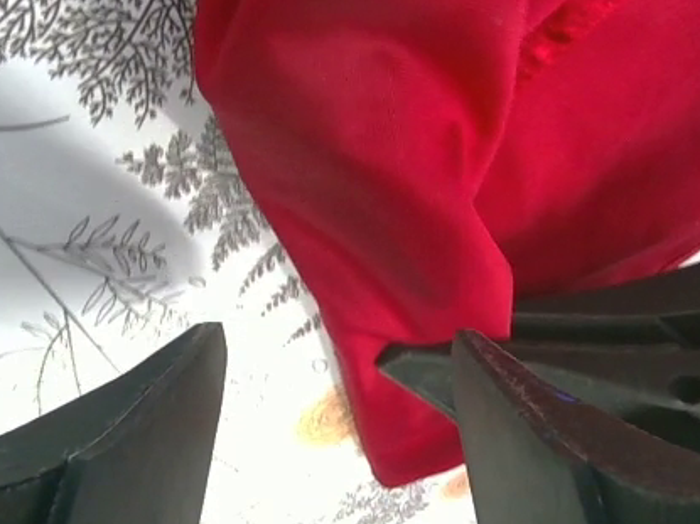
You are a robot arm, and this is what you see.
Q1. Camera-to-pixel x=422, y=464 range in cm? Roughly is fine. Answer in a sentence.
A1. In camera coordinates, pixel x=422, y=464 has a depth of 23 centimetres.

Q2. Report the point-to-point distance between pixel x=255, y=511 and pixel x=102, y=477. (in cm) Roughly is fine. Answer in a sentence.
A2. The estimated distance from pixel x=102, y=477 to pixel x=255, y=511 is 20 centimetres.

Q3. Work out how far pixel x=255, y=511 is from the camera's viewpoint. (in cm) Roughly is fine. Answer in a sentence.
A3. From the lens, pixel x=255, y=511 is about 26 centimetres away.

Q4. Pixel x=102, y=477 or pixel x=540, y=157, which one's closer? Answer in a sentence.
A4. Between pixel x=102, y=477 and pixel x=540, y=157, the nearer to the camera turns out to be pixel x=102, y=477.

